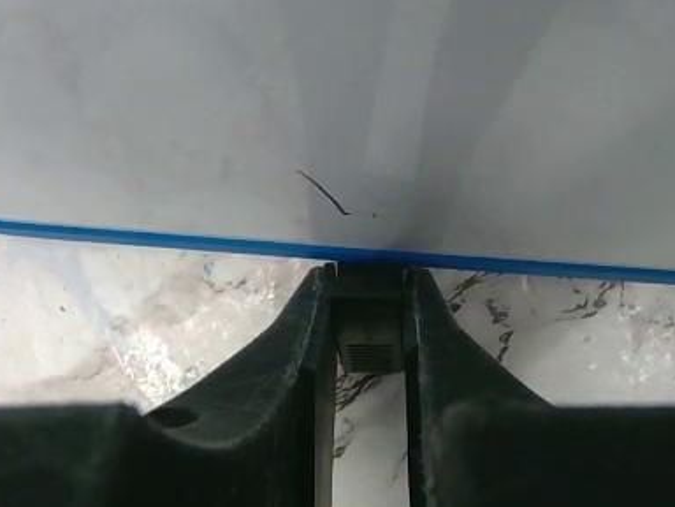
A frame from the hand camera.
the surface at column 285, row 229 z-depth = 14 centimeters.
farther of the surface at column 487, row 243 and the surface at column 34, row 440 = The surface at column 487, row 243.
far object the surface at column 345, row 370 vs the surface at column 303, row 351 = The surface at column 345, row 370.
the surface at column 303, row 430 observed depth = 9 centimeters.
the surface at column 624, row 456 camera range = 3 centimeters.
